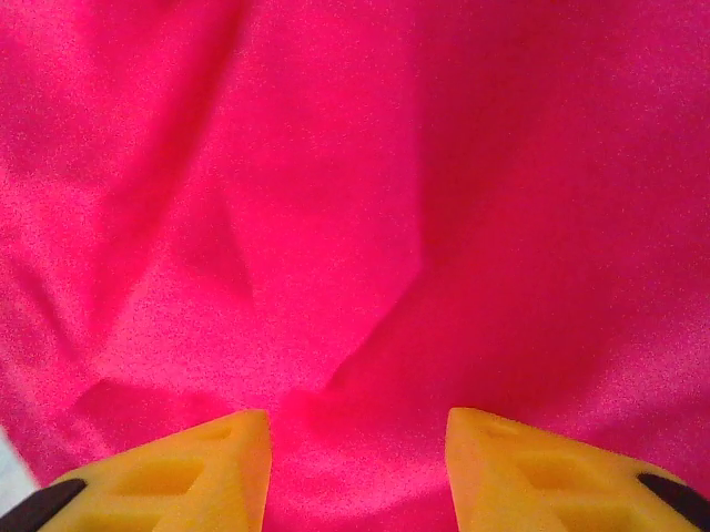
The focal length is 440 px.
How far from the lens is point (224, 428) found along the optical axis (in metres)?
0.082

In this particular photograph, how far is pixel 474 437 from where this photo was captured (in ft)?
0.247

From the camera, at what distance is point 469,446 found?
76 millimetres

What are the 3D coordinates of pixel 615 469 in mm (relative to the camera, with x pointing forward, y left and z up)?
(64, -40, -30)

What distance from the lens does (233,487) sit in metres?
0.068

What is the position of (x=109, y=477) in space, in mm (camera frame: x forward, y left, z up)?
(65, 36, -32)

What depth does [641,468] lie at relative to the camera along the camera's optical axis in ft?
0.212

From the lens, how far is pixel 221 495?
63 mm

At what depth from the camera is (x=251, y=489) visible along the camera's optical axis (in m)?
0.080

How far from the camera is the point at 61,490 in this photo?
6.2 centimetres

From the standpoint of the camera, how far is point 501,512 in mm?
61

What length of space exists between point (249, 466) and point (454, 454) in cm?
4.0

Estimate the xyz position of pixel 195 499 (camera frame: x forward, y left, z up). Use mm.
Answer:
(59, 21, -32)
